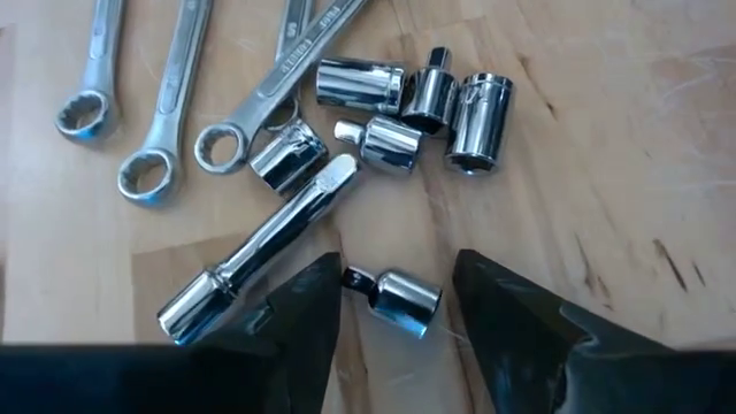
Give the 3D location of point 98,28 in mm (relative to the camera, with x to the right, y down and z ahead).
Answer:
(-95, -62, 131)

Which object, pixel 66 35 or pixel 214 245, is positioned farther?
pixel 66 35

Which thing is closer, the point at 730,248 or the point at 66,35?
the point at 730,248

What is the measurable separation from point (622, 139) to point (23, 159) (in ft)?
0.63

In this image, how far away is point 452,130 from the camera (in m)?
0.10

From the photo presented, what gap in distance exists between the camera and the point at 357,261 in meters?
0.11

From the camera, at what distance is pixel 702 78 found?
10.7 centimetres

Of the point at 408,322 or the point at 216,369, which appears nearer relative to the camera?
the point at 216,369

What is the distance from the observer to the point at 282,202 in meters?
0.11

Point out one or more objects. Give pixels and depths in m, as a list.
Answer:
- long extension bar [258,259]: 0.100 m

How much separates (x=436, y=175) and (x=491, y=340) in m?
0.05

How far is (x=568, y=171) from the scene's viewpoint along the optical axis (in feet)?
0.35

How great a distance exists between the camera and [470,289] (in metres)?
0.10

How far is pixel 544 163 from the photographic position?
10.7 centimetres

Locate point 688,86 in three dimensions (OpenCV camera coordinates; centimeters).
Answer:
(9.4, -3.4, 10.7)

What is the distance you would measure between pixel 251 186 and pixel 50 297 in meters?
0.07

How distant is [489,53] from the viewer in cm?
11.6

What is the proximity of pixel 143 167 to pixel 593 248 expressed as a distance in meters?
0.14
